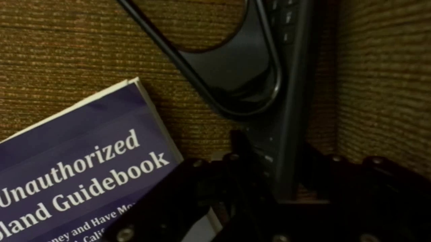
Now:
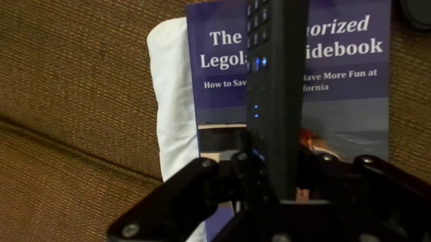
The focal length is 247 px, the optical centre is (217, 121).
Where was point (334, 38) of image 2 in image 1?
[107, 167]
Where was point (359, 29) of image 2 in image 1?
[130, 147]
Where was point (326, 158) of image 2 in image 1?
on the gripper
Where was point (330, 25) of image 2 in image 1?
[94, 155]
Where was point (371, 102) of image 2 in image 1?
hidden
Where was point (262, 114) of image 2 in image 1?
moved
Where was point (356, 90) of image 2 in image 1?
hidden
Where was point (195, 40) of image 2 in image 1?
out of view
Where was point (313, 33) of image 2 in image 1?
[80, 170]
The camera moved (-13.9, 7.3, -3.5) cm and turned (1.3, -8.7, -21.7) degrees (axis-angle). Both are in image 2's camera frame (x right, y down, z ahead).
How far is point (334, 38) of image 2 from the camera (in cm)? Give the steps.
Same point in image 1: (107, 167)
Lens distortion: small
Corrected for the turn = (107, 167) rotated by (-1.3, 8.7, 21.7) degrees = (139, 135)
Parallax in x = 139 - 334 = -195 px
Pixels from centre = 139 - 217 = -78 px
Depth = (focal length · move right - pixels from centre · move ahead) / parallax = (247 · (-13.9) - (-78) · (-3.5)) / (-195) = (-3433.3 - 273) / (-195) = -3706.3 / (-195) = 19.0 cm
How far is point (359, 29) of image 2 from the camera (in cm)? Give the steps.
Same point in image 1: (130, 147)
Lens distortion: small
Corrected for the turn = (130, 147) rotated by (-1.3, 8.7, 21.7) degrees = (165, 126)
Parallax in x = 165 - 359 = -194 px
Pixels from centre = 165 - 217 = -52 px
Depth = (focal length · move right - pixels from centre · move ahead) / parallax = (247 · (-13.9) - (-52) · (-3.5)) / (-194) = (-3433.3 - 182) / (-194) = -3615.3 / (-194) = 18.6 cm
